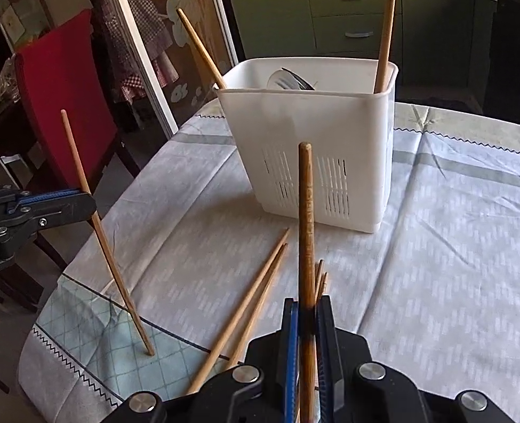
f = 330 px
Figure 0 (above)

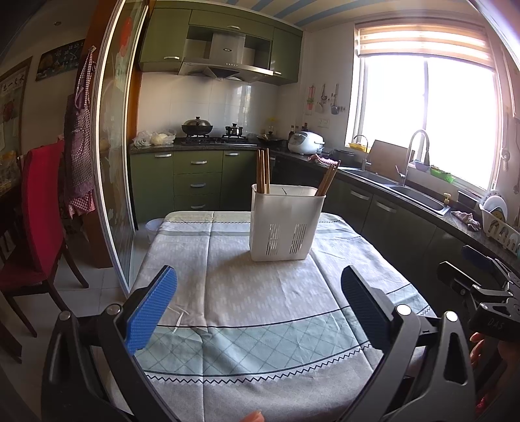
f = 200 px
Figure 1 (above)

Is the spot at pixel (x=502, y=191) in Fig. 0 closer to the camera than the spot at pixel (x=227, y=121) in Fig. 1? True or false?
True
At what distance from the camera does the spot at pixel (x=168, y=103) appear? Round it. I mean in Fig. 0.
~42 inches
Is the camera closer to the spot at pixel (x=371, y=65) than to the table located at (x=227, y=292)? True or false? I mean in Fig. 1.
False
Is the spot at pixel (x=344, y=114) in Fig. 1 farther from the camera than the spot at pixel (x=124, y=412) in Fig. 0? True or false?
True
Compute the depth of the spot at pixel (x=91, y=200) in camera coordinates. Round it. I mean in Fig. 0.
~8 inches
